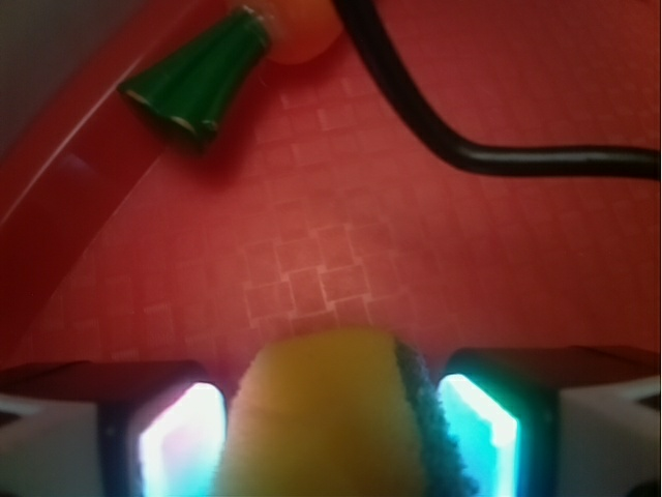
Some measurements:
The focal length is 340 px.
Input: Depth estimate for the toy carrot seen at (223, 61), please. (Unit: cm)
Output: 6.2
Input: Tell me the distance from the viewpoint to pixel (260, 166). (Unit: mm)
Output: 79
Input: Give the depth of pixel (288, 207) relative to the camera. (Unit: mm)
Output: 77
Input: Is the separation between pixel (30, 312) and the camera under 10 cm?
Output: yes
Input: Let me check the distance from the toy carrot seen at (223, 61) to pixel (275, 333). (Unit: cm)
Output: 5.4
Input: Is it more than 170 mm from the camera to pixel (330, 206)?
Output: no
